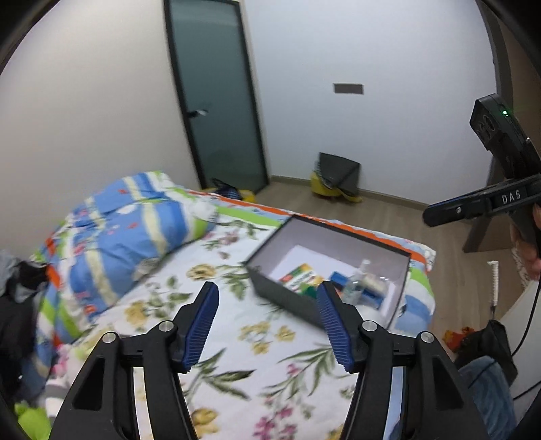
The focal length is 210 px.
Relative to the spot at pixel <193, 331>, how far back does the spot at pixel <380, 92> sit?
1116 millimetres
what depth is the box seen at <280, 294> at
424 millimetres
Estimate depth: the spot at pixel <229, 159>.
1680 millimetres
